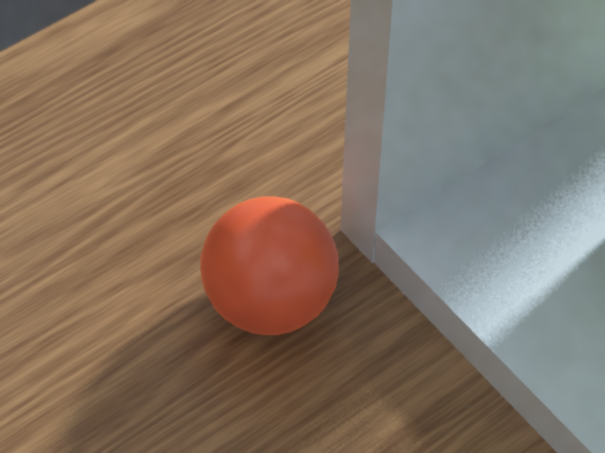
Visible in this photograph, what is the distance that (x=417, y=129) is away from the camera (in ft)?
1.45

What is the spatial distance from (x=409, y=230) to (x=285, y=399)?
63 millimetres

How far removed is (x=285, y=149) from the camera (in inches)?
19.93

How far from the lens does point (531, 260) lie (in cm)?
46.3

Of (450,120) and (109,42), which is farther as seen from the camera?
(109,42)

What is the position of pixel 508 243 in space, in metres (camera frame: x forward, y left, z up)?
(0.466, -0.060, -0.005)

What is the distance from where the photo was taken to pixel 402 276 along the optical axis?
18.45 inches

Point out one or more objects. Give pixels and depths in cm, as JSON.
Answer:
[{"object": "ball", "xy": [269, 265], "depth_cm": 43.6}]

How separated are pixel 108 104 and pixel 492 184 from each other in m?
0.13

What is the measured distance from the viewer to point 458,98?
445 millimetres

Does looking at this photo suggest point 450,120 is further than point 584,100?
No

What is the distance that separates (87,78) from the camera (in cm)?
52.3

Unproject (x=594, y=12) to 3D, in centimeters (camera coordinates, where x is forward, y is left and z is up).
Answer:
(46.2, -8.5, 6.2)

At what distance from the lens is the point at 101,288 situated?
0.47 metres

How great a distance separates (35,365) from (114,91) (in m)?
0.11

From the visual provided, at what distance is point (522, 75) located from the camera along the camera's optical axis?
0.46 m

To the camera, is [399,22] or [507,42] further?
[507,42]

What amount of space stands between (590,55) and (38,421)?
197 mm
